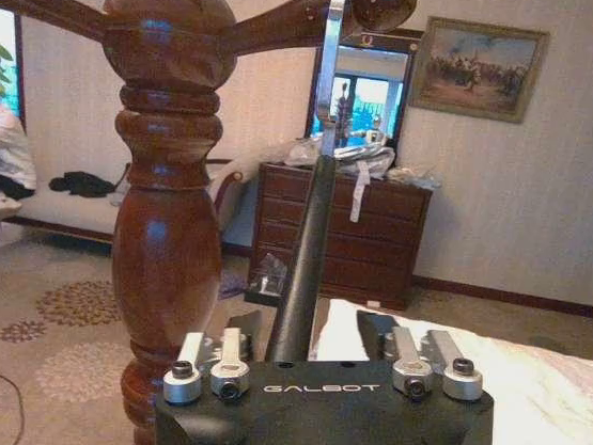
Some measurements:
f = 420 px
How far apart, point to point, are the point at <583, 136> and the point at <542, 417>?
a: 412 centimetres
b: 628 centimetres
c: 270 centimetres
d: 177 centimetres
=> c: 270 centimetres
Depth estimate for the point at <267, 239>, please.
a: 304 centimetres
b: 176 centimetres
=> a: 304 centimetres
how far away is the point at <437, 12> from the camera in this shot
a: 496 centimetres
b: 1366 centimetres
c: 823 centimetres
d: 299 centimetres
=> d: 299 centimetres
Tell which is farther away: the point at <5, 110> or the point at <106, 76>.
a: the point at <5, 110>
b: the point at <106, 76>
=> b: the point at <106, 76>
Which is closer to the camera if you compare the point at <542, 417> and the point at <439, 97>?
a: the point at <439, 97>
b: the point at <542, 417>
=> b: the point at <542, 417>
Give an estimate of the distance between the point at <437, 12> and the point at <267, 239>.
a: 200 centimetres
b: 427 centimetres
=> a: 200 centimetres
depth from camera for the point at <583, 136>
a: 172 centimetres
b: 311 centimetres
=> b: 311 centimetres
